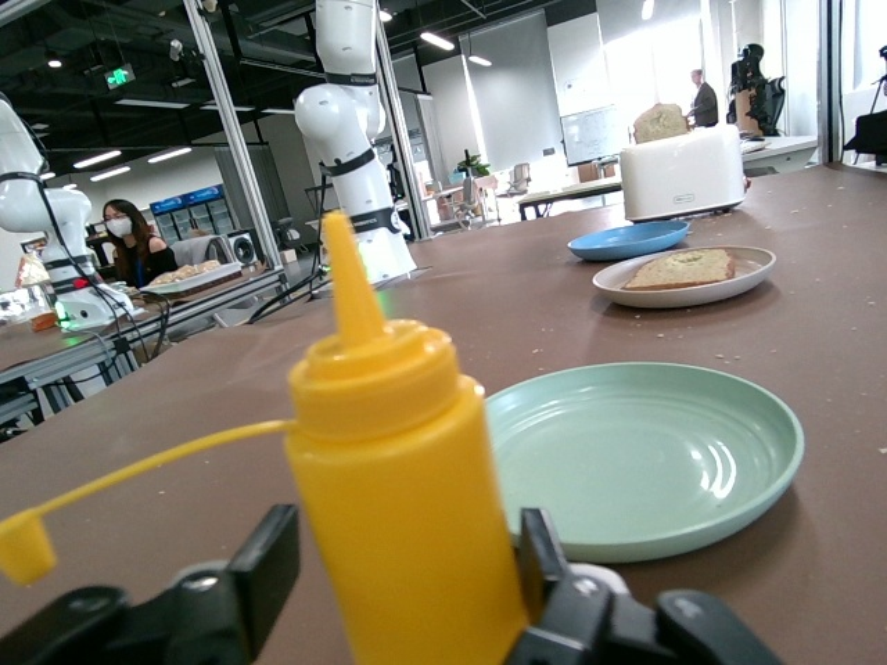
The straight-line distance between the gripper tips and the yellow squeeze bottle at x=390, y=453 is 0.070 m.
